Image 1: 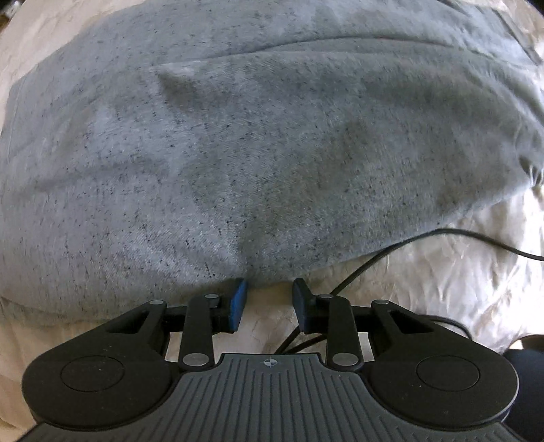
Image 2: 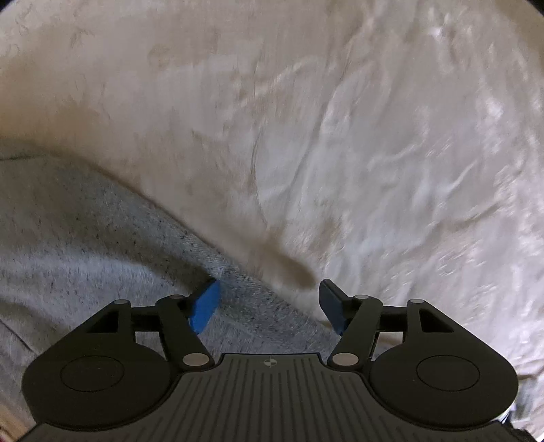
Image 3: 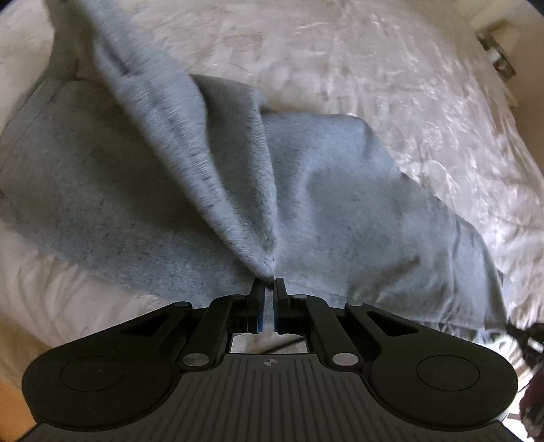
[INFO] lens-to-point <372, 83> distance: 31.0cm.
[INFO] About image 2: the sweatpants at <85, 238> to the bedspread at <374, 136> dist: 21.3cm.
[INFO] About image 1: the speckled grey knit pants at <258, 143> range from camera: 15.6cm.
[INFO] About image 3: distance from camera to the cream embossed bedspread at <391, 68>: 33.8cm.
